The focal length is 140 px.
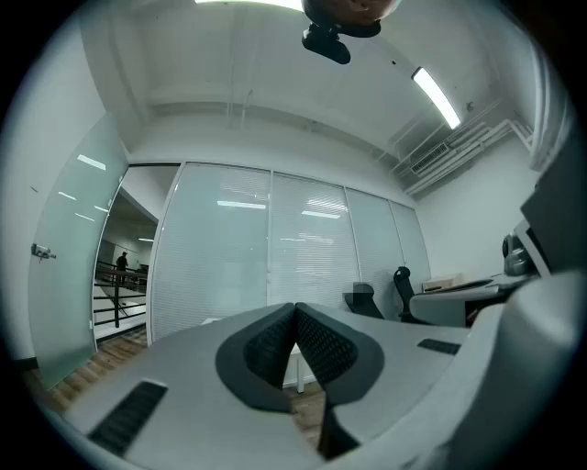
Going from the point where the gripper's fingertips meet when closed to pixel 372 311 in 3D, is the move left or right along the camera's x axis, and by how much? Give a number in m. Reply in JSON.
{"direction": "right", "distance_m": 0.804}

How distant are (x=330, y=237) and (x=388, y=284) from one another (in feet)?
3.73

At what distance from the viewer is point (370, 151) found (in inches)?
100.11

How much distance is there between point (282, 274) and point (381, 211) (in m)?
1.91

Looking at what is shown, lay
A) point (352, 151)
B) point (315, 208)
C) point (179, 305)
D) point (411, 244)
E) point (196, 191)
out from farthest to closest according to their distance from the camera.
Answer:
point (352, 151) → point (411, 244) → point (315, 208) → point (196, 191) → point (179, 305)

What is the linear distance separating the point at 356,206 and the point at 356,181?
20.25 inches

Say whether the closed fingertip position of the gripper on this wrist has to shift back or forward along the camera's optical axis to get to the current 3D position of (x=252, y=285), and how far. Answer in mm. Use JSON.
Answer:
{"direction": "forward", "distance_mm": 1054}

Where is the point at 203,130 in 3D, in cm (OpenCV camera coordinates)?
(-127.3, -147.2, 150.9)

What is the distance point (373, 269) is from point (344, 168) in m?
1.64

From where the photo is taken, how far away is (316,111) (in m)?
1.73

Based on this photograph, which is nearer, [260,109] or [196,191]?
[196,191]

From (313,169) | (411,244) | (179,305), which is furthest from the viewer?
(411,244)

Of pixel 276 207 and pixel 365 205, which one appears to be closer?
pixel 276 207

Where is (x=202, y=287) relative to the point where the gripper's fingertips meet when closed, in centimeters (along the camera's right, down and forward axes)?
(-77.9, 41.4, 91.3)

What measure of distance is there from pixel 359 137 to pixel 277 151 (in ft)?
5.28

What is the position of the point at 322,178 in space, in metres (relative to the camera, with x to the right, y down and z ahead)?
(0.417, -0.758, 1.813)

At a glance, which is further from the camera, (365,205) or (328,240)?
(365,205)

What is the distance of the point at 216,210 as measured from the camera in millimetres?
1271

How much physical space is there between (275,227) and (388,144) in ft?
9.40

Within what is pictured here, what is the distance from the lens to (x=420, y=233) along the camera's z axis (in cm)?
238.1

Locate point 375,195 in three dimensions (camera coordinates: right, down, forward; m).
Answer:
(1.438, -0.647, 2.137)

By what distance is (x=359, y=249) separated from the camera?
1.67 meters

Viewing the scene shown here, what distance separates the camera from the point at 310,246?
57.61 inches

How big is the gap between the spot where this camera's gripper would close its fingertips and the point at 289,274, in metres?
1.24

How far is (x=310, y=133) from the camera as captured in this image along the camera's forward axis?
2148mm

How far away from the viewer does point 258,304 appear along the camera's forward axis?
1126 millimetres

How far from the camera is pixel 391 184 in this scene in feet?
8.22
